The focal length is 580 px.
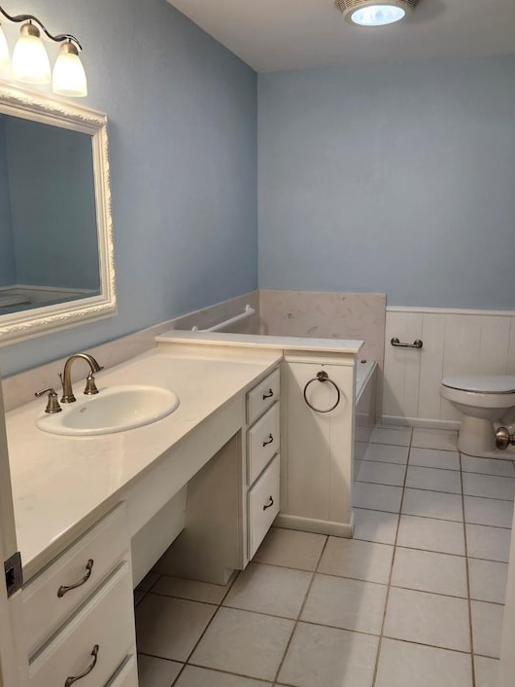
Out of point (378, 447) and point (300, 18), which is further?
point (378, 447)

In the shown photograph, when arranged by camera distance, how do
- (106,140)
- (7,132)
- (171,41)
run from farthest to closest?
(171,41)
(106,140)
(7,132)

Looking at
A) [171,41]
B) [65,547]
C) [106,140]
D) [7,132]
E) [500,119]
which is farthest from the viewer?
[500,119]

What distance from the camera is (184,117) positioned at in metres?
2.75

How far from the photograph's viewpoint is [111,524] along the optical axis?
1.22m

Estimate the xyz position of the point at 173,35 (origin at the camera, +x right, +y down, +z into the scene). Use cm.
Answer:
(-37, -137, 260)

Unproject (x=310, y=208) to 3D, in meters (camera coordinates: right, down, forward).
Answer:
(0.34, -0.87, 3.75)

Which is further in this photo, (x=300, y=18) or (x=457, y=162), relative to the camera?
(x=457, y=162)

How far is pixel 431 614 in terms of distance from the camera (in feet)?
6.58

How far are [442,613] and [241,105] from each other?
9.33ft

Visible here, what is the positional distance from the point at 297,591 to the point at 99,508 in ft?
4.00

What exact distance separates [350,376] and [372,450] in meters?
1.25

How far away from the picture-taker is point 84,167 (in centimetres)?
208

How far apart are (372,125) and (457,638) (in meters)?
2.83

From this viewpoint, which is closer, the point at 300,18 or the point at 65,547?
the point at 65,547

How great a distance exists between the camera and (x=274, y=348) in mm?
2376

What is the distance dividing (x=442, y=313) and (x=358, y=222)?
782 mm

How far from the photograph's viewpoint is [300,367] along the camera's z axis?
7.86 ft

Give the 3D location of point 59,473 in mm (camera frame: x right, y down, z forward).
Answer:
(-441, 290, 1311)

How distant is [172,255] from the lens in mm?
2707

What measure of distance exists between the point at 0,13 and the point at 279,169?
230 cm

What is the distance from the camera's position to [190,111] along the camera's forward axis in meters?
2.81

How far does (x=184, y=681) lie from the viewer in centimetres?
172
